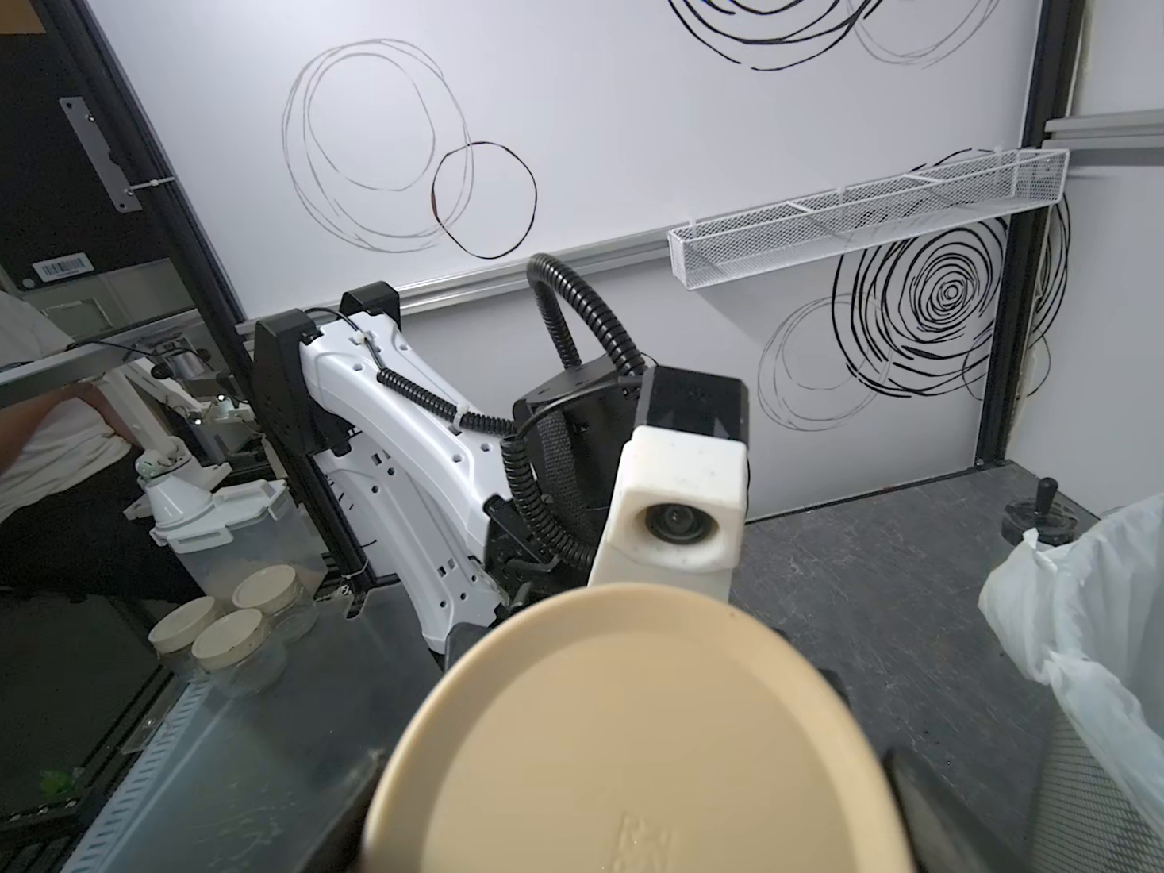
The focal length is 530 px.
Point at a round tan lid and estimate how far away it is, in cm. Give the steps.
Location: (635, 788)
Opposite edges: (386, 768), (880, 768)
Span in the image = 880 − 386 = 494 px
True span ≈ 7.3 cm
Depth = focal length × true span / span in the image = 530 × 7.3 / 494 = 7.8 cm
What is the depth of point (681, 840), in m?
0.08
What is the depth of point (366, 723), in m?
0.62
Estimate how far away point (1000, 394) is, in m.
0.81
